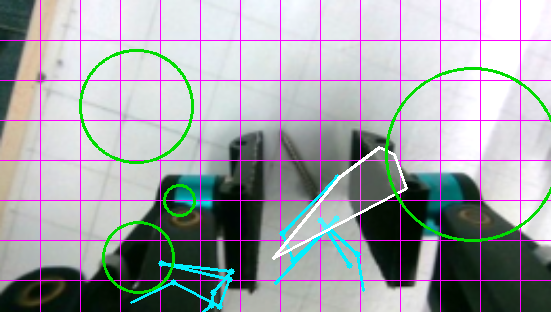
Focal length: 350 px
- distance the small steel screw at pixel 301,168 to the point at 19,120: 8.9 cm
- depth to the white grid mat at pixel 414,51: 10.7 cm
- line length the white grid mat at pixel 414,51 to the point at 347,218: 5.6 cm
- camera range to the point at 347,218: 11.3 cm
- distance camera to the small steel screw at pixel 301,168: 10.9 cm
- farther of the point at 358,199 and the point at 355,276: the point at 355,276
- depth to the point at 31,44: 10.4 cm
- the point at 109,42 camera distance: 10.2 cm
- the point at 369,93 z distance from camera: 10.8 cm
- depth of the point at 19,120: 10.6 cm
